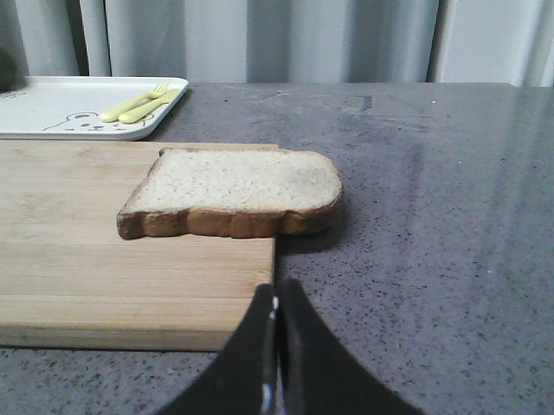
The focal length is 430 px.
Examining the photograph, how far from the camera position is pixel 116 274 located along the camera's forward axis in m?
0.23

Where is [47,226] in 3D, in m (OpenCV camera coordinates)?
(-0.143, 0.019, 0.271)

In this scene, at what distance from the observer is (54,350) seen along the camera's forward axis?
0.20 meters

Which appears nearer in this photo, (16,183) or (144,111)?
(16,183)

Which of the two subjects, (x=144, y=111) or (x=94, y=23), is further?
(x=94, y=23)

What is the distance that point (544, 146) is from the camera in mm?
447

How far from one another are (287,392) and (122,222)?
0.19m

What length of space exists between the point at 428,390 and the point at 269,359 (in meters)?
0.14

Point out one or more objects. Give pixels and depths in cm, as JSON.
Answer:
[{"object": "bread", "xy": [235, 192], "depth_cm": 27.9}]

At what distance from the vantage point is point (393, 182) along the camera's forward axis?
0.37 metres

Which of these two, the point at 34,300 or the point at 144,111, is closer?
the point at 34,300

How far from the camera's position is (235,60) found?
716mm

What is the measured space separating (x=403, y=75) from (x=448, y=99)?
0.13m

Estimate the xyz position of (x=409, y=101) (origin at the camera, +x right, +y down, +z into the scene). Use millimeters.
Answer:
(191, -136, 607)

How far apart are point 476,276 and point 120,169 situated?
271 millimetres

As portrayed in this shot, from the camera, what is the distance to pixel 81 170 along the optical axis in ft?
1.14

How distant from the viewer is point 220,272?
0.23m

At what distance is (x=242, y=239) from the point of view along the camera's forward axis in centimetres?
25.9
